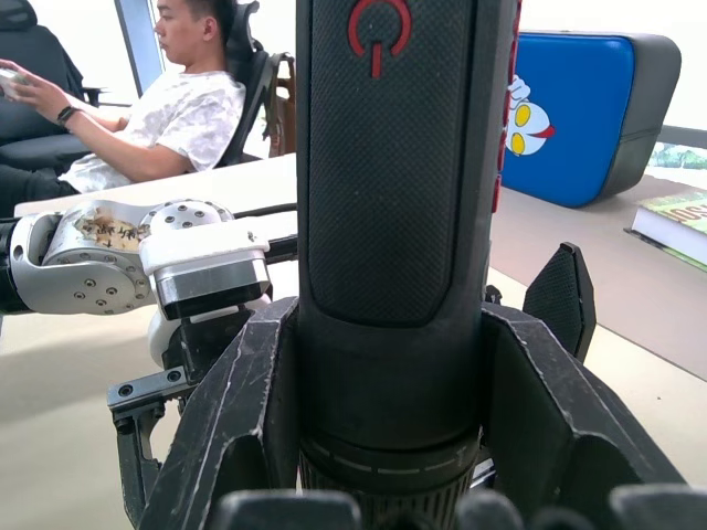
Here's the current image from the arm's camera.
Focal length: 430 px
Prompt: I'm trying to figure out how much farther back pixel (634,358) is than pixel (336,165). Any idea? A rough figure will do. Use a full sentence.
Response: Depth-wise, pixel (634,358) exceeds pixel (336,165) by 235 millimeters.

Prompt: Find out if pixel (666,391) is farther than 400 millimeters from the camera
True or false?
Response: False.

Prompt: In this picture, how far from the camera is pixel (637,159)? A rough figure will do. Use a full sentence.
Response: Along the camera's viewing axis, pixel (637,159) is 529 millimeters out.

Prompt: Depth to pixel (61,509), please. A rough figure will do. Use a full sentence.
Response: The estimated depth of pixel (61,509) from the camera is 213 millimeters.

